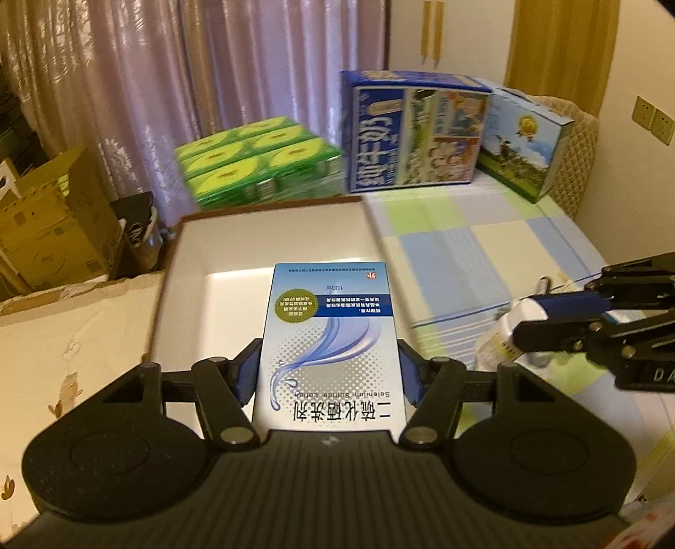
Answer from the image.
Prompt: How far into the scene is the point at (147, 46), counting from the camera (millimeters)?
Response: The camera is 934 millimeters from the point at (147, 46).

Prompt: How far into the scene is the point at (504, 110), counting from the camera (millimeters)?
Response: The camera is 536 millimeters from the point at (504, 110).

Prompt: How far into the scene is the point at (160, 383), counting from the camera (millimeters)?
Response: The camera is 80 millimeters from the point at (160, 383).

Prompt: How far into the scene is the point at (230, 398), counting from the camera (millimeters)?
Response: The camera is 77 millimeters from the point at (230, 398).

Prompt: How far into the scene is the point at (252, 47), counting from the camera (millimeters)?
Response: The camera is 1106 millimeters from the point at (252, 47).

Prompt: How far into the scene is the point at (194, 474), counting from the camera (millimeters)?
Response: The camera is 45 millimeters from the point at (194, 474).

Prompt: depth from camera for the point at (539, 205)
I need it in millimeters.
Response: It's about 592 millimeters away.

